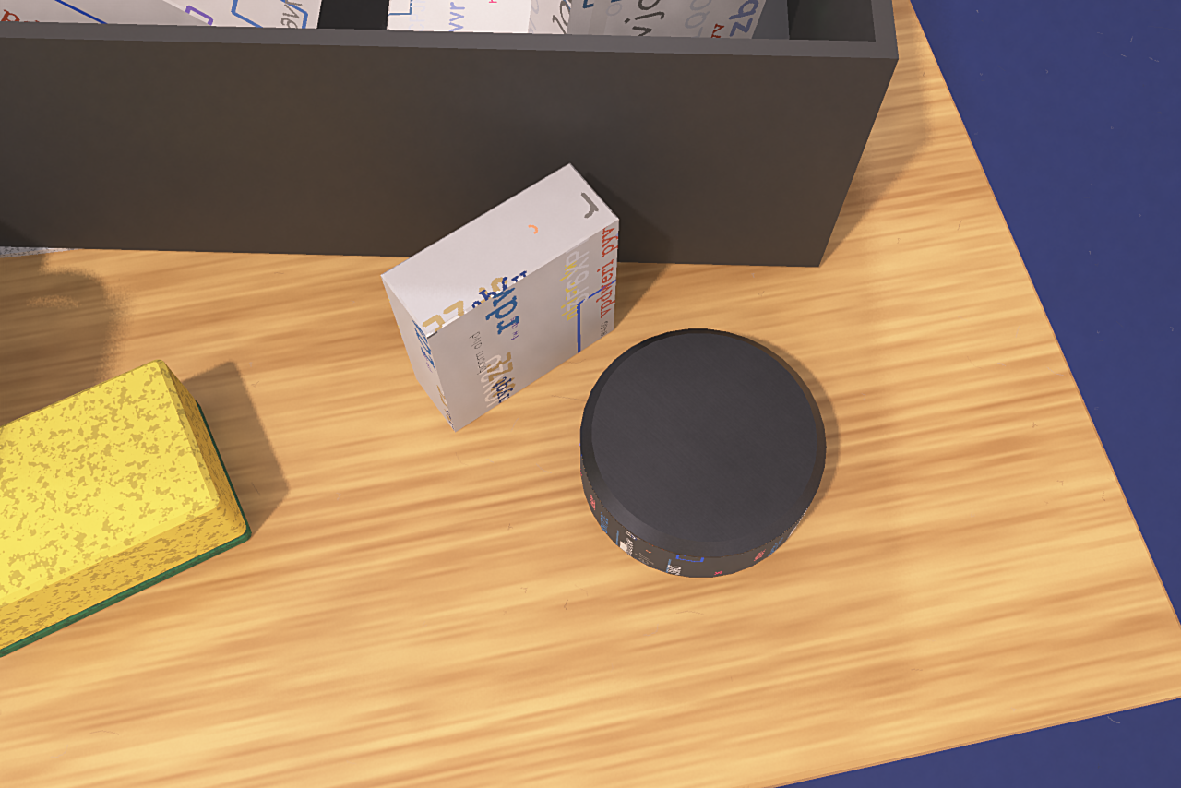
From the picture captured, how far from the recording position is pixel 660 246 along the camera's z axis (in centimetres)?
41.6

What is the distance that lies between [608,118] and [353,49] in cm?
8.3

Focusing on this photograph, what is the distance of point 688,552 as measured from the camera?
347 mm

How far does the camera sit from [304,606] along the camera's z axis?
37.1 cm

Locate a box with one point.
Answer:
(507,295)

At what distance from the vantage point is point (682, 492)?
352mm

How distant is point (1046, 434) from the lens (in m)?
0.399

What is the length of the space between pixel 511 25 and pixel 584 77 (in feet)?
0.413

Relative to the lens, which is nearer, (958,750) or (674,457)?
(674,457)

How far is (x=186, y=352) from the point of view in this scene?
1.352ft

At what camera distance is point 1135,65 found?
1409 millimetres

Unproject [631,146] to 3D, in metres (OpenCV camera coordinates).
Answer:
(0.014, -0.084, 0.359)

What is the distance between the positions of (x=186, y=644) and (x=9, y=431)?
9.3 cm

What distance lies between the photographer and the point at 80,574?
0.340 metres

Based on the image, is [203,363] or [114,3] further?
[203,363]

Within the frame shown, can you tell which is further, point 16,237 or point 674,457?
point 16,237

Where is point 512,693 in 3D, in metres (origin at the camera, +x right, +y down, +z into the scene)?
(-0.027, 0.102, 0.359)

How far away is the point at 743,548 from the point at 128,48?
24.8 centimetres
